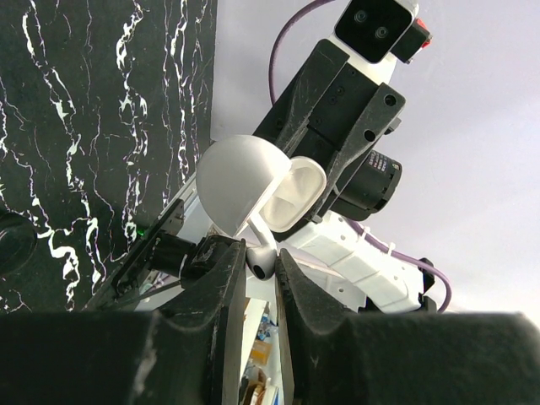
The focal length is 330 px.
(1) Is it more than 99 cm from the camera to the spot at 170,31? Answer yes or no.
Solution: No
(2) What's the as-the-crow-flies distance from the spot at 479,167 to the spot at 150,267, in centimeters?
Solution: Roughly 57 cm
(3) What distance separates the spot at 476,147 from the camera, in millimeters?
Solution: Roughly 545 mm
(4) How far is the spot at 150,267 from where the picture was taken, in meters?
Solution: Roughly 0.52 m
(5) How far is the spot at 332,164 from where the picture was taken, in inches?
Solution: Roughly 7 in
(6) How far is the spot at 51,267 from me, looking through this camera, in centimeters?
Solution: Roughly 32 cm
